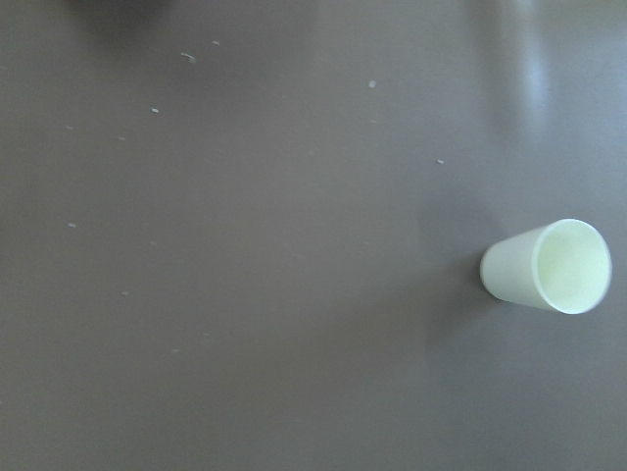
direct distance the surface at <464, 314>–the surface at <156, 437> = 11.0 inches.
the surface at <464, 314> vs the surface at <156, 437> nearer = The surface at <156, 437>.
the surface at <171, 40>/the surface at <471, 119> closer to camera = The surface at <171, 40>.
